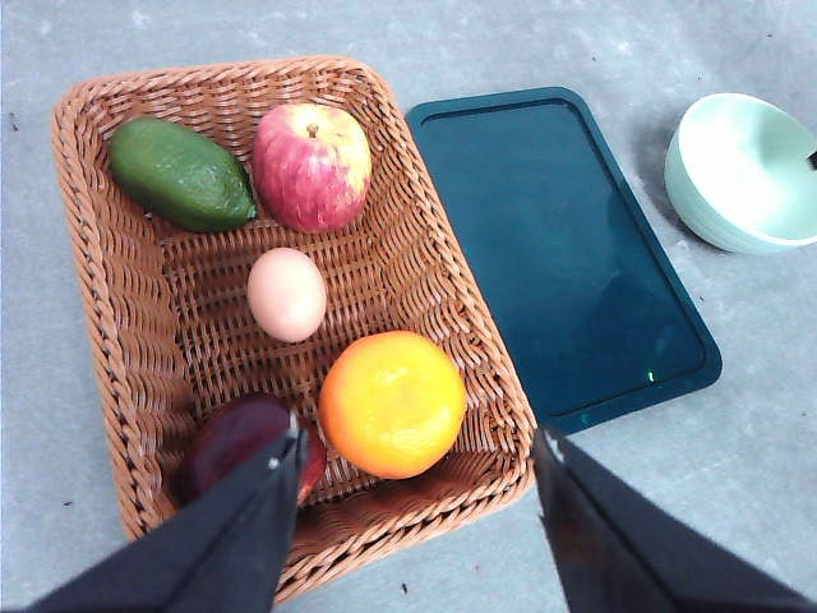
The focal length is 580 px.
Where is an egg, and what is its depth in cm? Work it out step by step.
Location: (285, 284)
Endpoints: (286, 248), (286, 341)
Size in pixels = 341 - 248 = 93 px
Actual size ≈ 5.5 cm
Depth = focal length * actual size / size in pixels = 580 * 5.5 / 93 = 34.3 cm
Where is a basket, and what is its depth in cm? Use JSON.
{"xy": [180, 348], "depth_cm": 33.4}
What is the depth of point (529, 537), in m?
0.347
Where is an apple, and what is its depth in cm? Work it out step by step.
Location: (310, 147)
Endpoints: (311, 104), (311, 231)
Size in pixels = 231 - 104 = 127 px
Actual size ≈ 7.5 cm
Depth = focal length * actual size / size in pixels = 580 * 7.5 / 127 = 34.3 cm
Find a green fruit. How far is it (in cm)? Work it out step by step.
Location: (169, 166)
Endpoints: (162, 216), (203, 135)
Size in pixels = sqrt((203 - 162)^2 + (216 - 135)^2) = 91 px
Actual size ≈ 5.3 cm
Depth = focal length * actual size / size in pixels = 580 * 5.3 / 91 = 33.8 cm
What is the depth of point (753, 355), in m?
0.439
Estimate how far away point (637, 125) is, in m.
0.512
